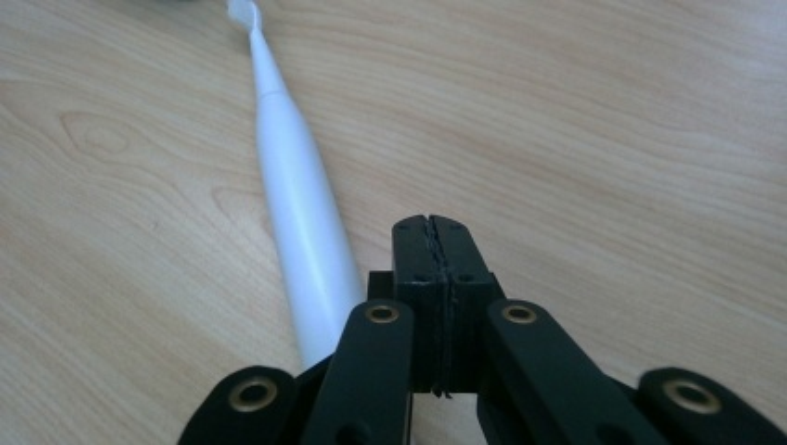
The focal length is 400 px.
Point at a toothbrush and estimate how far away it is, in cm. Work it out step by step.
Position in the image: (303, 214)
Edges: (264, 185), (324, 172)
Span in the image = √((324 − 264)² + (185 − 172)²) = 61 px
Physical span ≈ 2.3 cm
Distance = focal length × physical span / span in the image = 400 × 2.3 / 61 = 15.1 cm
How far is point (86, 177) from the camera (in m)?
0.18
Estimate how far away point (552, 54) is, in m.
0.21
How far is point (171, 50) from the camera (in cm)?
21.9
